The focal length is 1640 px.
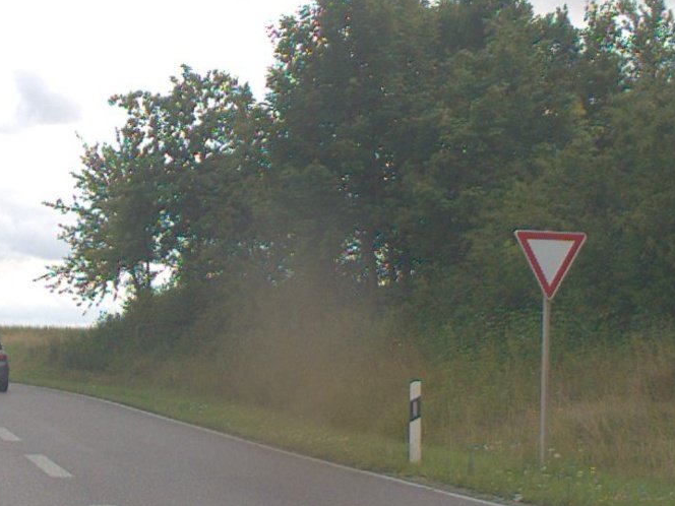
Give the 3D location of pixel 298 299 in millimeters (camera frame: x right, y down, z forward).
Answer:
(-1078, 1187, 44896)

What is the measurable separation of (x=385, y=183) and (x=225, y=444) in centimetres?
1933

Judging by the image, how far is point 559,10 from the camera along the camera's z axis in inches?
1880

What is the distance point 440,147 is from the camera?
136 ft

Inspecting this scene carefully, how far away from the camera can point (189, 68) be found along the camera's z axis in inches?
2202

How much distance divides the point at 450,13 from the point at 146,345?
49.7ft

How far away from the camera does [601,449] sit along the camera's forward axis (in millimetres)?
22580

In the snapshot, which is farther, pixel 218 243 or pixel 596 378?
pixel 218 243

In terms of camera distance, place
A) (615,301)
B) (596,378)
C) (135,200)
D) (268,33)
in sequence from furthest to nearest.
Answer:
(135,200), (268,33), (615,301), (596,378)

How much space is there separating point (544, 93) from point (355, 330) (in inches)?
383

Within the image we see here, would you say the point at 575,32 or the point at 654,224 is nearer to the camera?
the point at 654,224

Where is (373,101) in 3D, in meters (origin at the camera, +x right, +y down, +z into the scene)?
(0.89, -3.68, 42.30)

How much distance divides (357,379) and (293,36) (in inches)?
404

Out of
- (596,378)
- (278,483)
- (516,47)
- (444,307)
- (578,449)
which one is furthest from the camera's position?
(516,47)

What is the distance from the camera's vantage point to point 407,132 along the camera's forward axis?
137ft

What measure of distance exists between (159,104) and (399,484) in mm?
37389

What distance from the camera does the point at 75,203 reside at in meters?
59.8

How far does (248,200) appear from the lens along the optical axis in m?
48.7

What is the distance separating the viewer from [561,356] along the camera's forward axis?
3094 cm

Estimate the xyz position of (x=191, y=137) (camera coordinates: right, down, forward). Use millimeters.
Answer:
(-4765, -3591, 53593)

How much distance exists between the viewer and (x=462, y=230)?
39.6 m

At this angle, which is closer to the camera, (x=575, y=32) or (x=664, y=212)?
(x=664, y=212)

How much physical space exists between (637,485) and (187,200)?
35989 millimetres
